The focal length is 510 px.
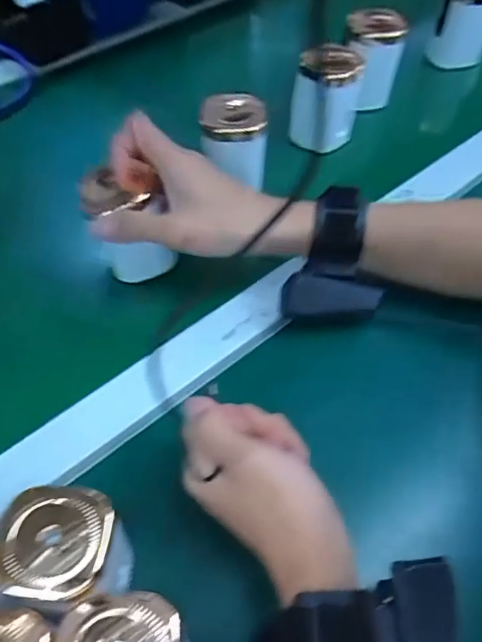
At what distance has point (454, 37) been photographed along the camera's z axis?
2.172ft

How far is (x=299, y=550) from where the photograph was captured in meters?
0.228

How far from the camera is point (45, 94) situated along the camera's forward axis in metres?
0.645

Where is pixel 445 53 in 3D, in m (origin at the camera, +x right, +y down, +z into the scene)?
(0.230, -0.292, 0.675)

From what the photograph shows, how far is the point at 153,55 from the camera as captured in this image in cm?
73.2

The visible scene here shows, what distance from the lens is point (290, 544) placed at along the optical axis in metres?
0.229

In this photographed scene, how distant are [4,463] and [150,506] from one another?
10.1 centimetres

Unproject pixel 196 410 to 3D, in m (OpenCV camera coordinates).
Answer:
(-0.025, 0.051, 0.277)

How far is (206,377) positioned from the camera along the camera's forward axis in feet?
1.219

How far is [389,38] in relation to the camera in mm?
571

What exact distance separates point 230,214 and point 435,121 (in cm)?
47.2

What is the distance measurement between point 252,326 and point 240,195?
9.2 centimetres

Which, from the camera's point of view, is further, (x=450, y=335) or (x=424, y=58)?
(x=424, y=58)

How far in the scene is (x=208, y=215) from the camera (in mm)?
368

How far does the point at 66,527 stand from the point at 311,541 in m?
0.116

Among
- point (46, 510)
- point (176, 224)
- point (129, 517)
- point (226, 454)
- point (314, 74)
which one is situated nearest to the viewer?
point (46, 510)

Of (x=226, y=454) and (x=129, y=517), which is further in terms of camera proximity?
(x=129, y=517)

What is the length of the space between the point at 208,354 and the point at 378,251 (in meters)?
0.141

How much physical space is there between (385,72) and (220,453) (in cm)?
47.1

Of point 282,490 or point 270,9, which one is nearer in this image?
point 282,490

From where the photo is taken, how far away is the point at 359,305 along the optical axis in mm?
387

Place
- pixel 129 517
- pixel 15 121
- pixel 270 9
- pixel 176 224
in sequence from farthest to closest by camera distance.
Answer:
1. pixel 270 9
2. pixel 15 121
3. pixel 176 224
4. pixel 129 517

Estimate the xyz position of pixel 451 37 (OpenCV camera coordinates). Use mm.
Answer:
(231, -303, 662)
